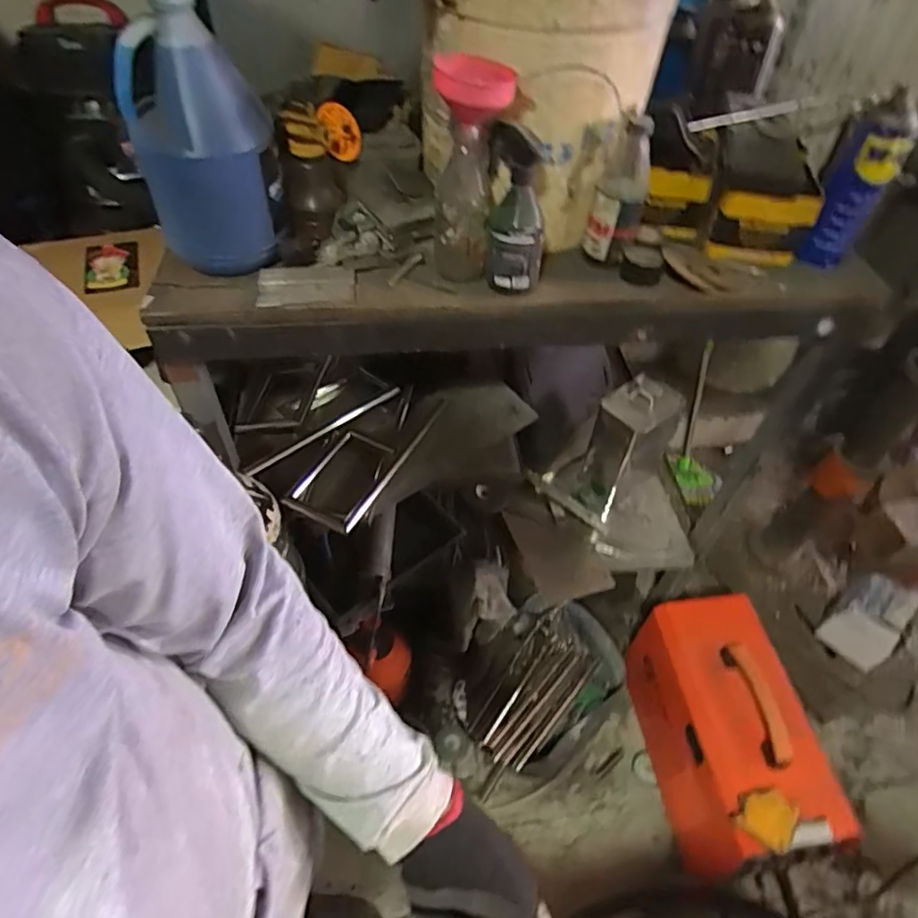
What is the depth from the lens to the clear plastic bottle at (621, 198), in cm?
71.9
